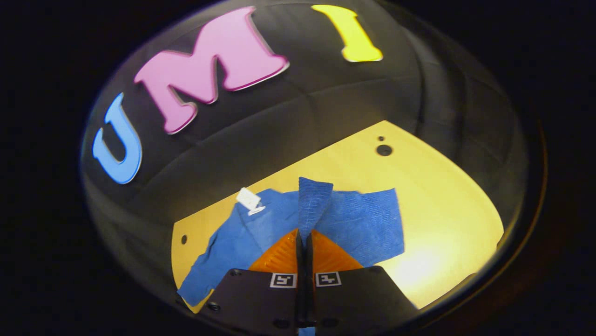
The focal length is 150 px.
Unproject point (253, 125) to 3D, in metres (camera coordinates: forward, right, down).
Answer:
(0.357, -0.118, -0.136)

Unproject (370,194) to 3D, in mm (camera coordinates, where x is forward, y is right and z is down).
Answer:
(315, 163, 59)

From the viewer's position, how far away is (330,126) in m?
0.447

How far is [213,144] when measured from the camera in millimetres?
352

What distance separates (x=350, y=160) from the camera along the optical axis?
1.437ft

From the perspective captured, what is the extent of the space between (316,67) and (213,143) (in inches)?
13.52

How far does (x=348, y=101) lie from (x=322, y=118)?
0.103 meters

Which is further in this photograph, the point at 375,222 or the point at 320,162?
the point at 320,162

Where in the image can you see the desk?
(447, 210)

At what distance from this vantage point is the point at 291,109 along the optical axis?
1.176ft

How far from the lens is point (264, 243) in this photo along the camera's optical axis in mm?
326

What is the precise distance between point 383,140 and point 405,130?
1.033 feet

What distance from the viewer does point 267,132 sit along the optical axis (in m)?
0.390

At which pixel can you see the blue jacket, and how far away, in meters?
[363, 224], 0.268 meters

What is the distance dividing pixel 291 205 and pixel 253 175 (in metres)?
0.194

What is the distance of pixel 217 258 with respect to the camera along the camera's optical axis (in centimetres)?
32.6

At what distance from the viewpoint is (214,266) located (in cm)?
30.3

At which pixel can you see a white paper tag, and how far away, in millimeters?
(248, 199), 445 millimeters

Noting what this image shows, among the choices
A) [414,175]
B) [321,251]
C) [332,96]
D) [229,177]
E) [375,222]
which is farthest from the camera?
[229,177]
